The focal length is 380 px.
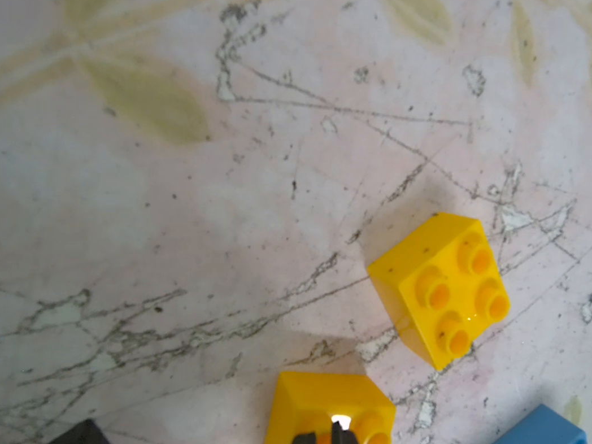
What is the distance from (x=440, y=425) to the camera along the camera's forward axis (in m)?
0.14

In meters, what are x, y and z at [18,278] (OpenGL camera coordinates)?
(-0.062, -0.012, -0.091)

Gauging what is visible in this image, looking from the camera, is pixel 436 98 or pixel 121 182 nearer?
pixel 121 182

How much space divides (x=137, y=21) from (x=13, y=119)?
1.30 inches

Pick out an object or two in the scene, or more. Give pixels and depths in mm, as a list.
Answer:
- yellow brick (318, 397): 101 mm

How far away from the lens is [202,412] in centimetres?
10.8

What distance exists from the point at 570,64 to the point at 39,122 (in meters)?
0.17

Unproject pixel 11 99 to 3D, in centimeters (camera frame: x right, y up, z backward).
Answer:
(-5.9, 2.4, -8.6)

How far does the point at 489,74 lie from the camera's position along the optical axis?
0.12 meters

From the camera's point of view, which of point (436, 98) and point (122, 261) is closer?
point (122, 261)

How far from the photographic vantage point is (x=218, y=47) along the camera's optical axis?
0.10 m

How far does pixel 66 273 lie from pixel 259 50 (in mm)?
69

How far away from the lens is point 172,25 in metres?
0.09

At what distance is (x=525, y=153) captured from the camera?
0.433ft

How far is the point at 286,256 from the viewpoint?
0.359 ft

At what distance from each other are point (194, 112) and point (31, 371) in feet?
0.23

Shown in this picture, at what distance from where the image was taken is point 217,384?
108mm
